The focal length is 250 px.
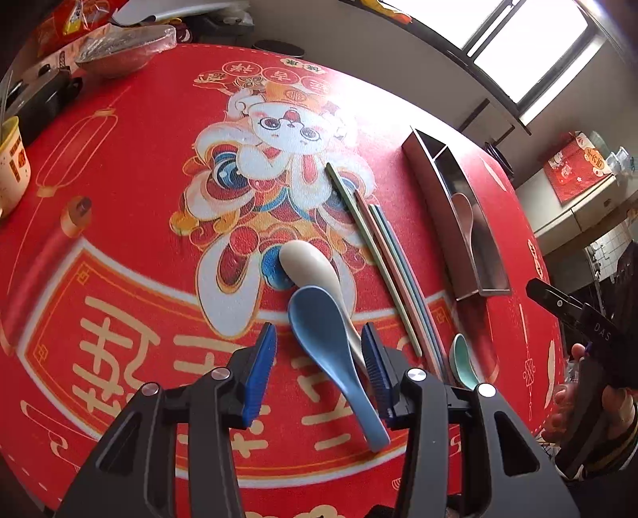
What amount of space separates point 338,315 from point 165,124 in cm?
27.9

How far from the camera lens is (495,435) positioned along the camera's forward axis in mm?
43

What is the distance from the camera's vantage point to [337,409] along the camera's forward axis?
16.2 cm

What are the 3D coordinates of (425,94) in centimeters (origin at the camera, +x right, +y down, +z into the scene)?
(60.8, -96.2, 103.4)

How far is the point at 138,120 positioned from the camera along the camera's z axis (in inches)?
7.86

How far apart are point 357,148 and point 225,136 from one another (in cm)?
17.2

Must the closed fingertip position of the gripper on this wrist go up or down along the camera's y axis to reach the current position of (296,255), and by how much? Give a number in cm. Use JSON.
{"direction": "up", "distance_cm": 4.3}

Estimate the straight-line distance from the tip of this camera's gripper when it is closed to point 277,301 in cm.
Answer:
6.0

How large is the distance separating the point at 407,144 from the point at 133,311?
0.415 m

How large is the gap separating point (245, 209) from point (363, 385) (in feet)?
0.578

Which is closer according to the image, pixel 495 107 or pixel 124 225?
pixel 124 225

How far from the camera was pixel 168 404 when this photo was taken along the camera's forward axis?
0.064 meters

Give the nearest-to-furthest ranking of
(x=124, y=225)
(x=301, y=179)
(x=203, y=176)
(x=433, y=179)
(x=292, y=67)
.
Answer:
(x=124, y=225) < (x=203, y=176) < (x=301, y=179) < (x=433, y=179) < (x=292, y=67)

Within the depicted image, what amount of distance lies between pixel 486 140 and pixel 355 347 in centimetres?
183.5

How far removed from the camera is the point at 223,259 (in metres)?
0.180

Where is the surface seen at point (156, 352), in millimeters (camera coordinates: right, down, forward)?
(-110, 59, 134)

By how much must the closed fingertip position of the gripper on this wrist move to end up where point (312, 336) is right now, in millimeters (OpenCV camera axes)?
(-3, 16, 39)

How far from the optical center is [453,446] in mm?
175

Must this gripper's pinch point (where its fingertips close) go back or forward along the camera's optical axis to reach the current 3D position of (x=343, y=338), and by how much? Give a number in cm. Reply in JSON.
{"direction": "forward", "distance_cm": 4.1}

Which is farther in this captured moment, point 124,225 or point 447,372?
point 447,372

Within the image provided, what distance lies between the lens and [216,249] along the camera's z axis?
0.181m

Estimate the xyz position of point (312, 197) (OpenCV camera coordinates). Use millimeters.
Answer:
(-5, -68, 238)

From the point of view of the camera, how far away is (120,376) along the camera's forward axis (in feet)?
0.379

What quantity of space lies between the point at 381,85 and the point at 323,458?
1447 mm

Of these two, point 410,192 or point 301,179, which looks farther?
point 410,192

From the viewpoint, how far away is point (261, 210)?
210 mm

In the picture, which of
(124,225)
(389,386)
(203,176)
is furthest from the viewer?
(203,176)
